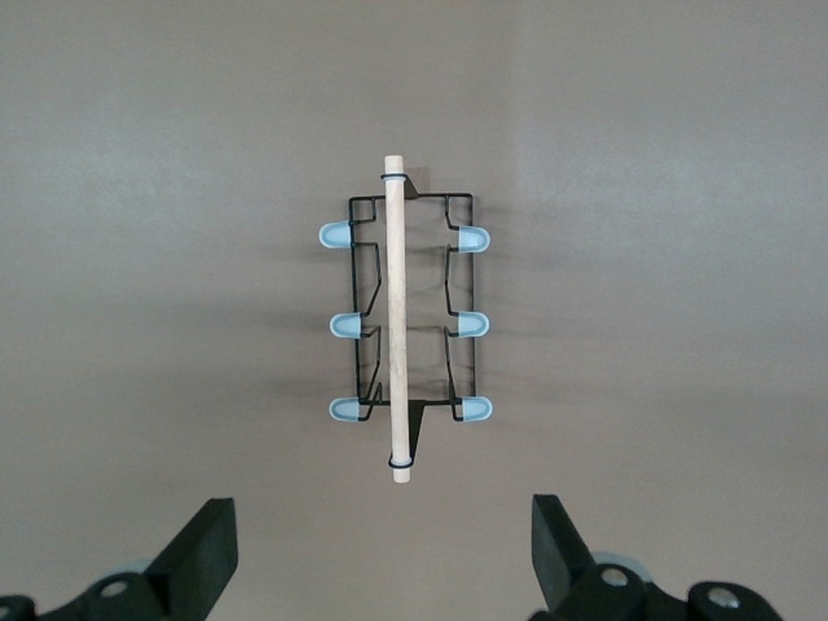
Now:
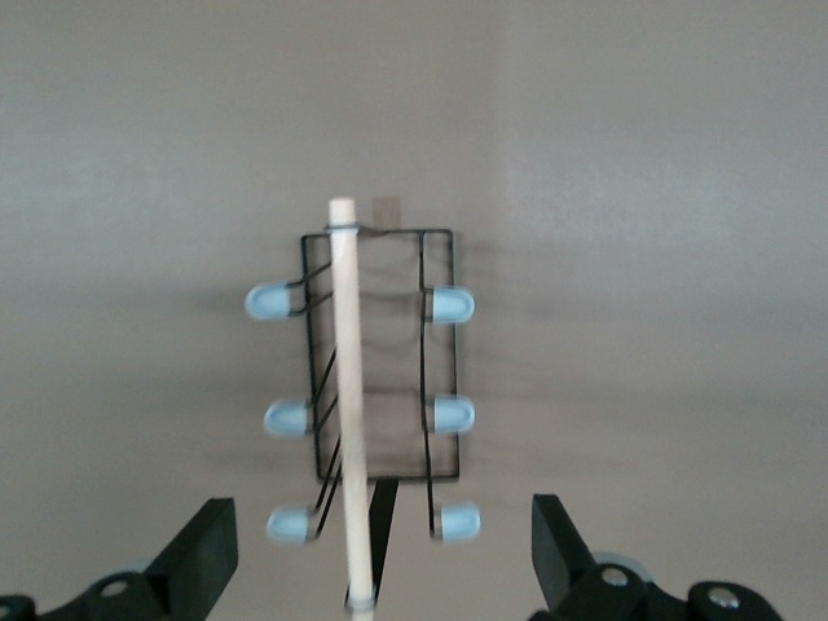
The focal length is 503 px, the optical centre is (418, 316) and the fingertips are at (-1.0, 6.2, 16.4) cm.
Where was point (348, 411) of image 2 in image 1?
[395, 312]
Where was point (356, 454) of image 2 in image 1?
[401, 346]
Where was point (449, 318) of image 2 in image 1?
[471, 249]
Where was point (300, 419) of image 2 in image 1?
[357, 325]
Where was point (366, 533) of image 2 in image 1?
[406, 407]
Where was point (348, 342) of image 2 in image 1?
[397, 260]
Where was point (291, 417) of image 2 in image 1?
[351, 322]
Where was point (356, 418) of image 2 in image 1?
[401, 318]
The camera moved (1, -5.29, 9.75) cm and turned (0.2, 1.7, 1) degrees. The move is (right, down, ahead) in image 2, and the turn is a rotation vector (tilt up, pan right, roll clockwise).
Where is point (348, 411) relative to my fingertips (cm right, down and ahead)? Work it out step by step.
In image 1: (395, 312)
Lens distortion: small
Corrected for the turn = (395, 312) rotated by (-0.2, -1.7, -1) degrees = (380, 314)
Shift in y = 314 - 411 = -97 px
Pixels from centre = 314 - 316 = -2 px
Depth = (focal length × move down - pixels from centre × move ahead) / shift = (503 × (-5.29) - (-2) × 9.75) / (-97) = (-2660.87 - (-19.5)) / (-97) = -2641.37 / (-97) = 27.2 cm
Right of the camera = (x - centre x) × depth / focal length = (348 - 418) × 27.2 / 503 = -3.8 cm
Down from the camera = (y - centre y) × depth / focal length = (411 - 316) × 27.2 / 503 = 5.1 cm
From the fingertips = (right, down, depth) - fingertips = (-3.8, 5.1, 27.2) - (-1.0, 6.2, 16.4) = (-2.8, -1.1, 10.8) cm
Is that point where the fingertips would close? no
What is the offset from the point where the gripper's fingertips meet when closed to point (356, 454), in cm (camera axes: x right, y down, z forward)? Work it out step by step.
In image 1: (401, 346)
Lens distortion: small
Corrected for the turn = (401, 346) rotated by (-0.2, -1.7, -1) degrees = (387, 348)
Shift in y = 348 - 454 = -106 px
Pixels from centre = 348 - 316 = 32 px
Depth = (focal length × move down - pixels from centre × move ahead) / shift = (503 × (-5.29) - 32 × 9.75) / (-106) = (-2660.87 - 312) / (-106) = -2972.87 / (-106) = 28.0 cm
Right of the camera = (x - centre x) × depth / focal length = (356 - 418) × 28.0 / 503 = -3.5 cm
Down from the camera = (y - centre y) × depth / focal length = (454 - 316) × 28.0 / 503 = 7.7 cm
From the fingertips = (right, down, depth) - fingertips = (-3.5, 7.7, 28.0) - (-1.0, 6.2, 16.4) = (-2.5, 1.5, 11.6) cm
Is that point where the fingertips would close? no
